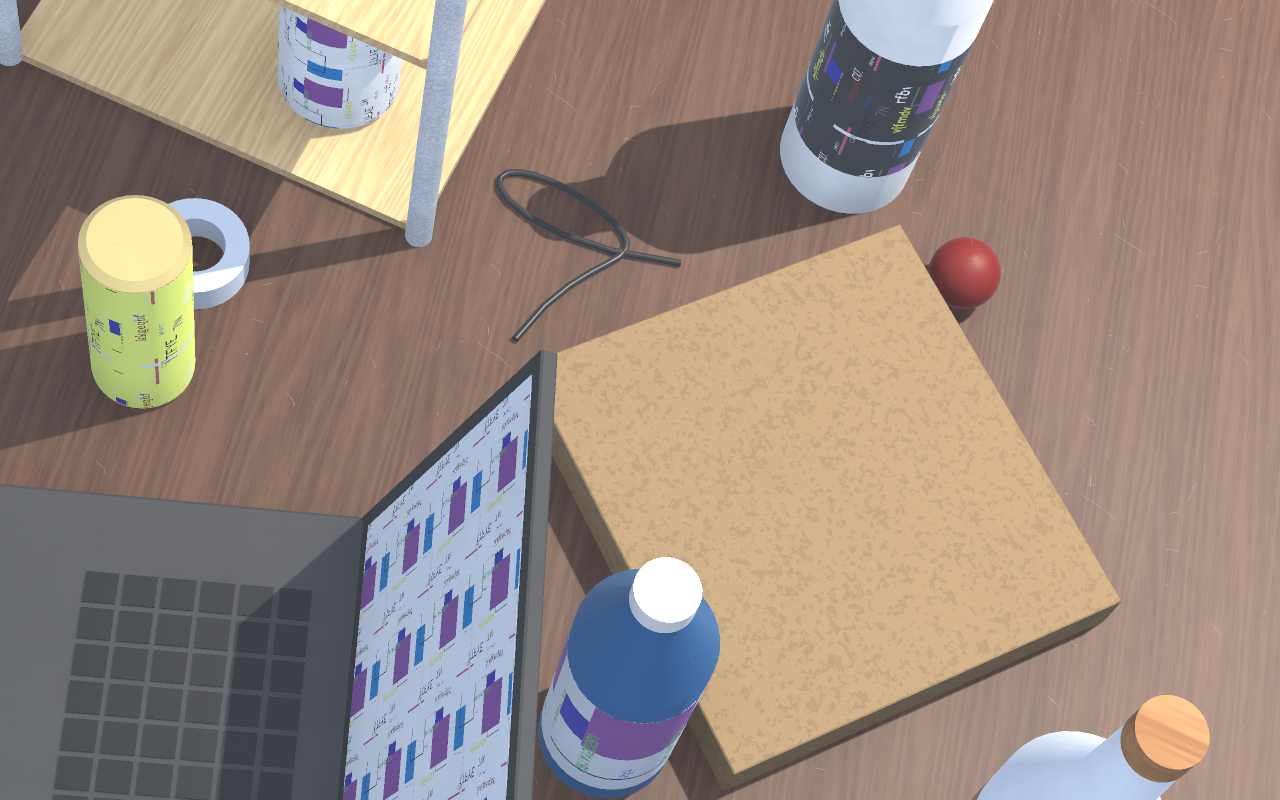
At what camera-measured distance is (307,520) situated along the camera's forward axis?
4.052 feet

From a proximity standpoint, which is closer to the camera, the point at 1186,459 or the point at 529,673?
the point at 529,673

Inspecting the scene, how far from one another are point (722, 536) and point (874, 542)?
80 mm

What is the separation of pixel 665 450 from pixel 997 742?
0.227m

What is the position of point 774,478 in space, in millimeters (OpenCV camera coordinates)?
(70, 41, 1265)

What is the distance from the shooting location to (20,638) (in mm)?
1186

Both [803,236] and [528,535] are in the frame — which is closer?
[528,535]

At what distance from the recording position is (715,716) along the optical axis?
1.203 metres

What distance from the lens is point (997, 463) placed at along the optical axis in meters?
1.288

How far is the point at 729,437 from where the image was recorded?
4.170 ft

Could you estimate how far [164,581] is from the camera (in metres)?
1.209

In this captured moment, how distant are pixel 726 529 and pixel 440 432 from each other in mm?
160

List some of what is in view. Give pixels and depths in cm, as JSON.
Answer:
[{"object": "box", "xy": [824, 497], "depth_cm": 126.4}, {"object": "bottle", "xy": [628, 678], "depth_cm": 107.7}]

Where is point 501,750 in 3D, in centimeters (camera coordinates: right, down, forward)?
(-5.7, 14.4, 100.2)

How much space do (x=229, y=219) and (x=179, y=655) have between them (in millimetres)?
243

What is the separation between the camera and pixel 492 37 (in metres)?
1.386

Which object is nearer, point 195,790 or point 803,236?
point 195,790

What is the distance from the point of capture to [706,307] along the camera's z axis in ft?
4.274
